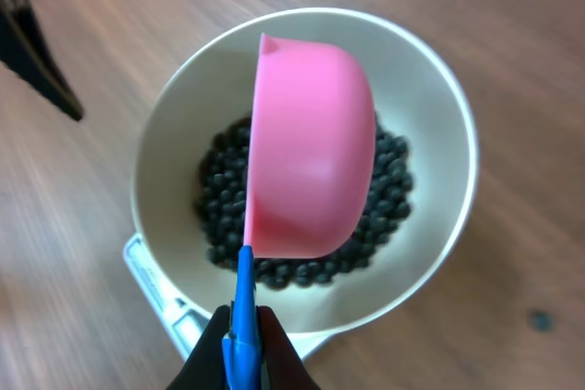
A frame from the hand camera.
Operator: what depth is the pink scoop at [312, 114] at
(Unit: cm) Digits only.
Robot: 10.4
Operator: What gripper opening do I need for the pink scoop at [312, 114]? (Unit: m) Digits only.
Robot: 0.039
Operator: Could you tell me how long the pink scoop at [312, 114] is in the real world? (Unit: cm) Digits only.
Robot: 7.1
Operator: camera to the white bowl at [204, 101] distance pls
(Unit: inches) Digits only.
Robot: 8.8
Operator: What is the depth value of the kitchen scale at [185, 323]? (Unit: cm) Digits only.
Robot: 25.6
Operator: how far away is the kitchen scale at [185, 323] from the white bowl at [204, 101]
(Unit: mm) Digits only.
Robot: 158
